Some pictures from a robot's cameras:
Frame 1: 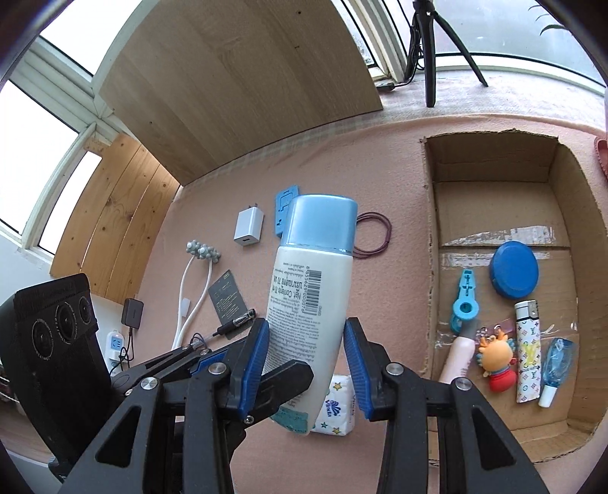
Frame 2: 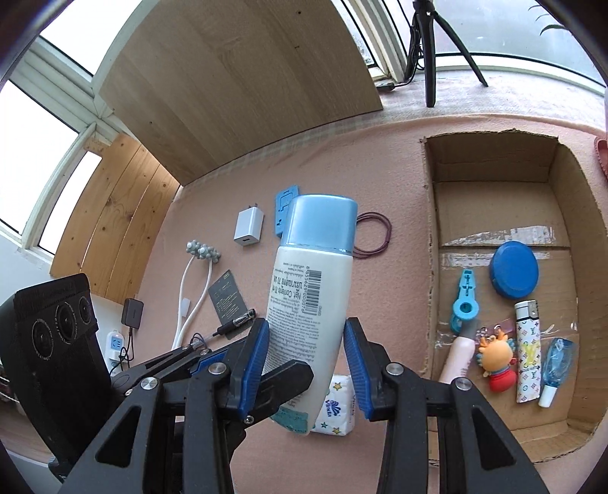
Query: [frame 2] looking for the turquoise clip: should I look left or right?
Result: Right
